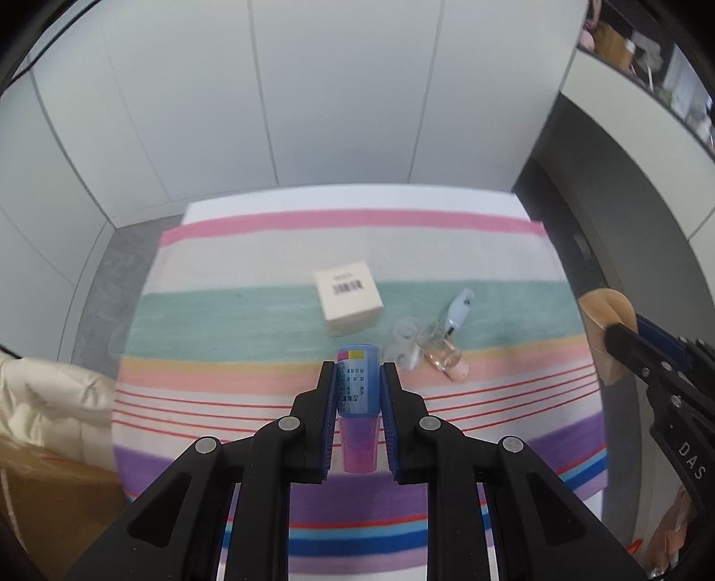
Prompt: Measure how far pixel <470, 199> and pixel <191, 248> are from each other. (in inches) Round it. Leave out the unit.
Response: 16

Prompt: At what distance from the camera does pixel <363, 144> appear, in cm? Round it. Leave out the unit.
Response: 76

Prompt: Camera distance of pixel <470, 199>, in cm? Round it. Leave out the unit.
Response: 37

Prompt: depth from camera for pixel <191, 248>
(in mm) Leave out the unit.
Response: 313

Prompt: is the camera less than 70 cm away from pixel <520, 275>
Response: yep

